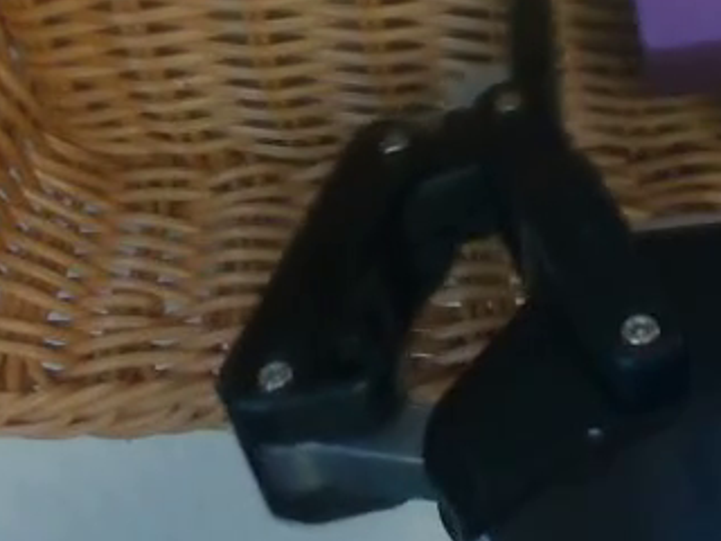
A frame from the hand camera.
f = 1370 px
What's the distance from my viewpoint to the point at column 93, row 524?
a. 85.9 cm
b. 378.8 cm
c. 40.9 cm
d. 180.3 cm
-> c
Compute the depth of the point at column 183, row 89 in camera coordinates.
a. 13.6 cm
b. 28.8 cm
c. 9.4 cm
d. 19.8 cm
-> b
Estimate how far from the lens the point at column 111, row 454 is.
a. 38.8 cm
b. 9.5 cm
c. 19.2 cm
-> a
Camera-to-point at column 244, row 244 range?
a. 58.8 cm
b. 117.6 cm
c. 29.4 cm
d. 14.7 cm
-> c
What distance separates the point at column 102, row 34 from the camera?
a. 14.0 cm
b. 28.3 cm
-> b
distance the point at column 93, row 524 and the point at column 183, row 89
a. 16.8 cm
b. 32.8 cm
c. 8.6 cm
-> a
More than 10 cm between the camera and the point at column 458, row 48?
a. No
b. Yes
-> b
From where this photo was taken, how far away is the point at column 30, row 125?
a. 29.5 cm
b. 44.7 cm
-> a
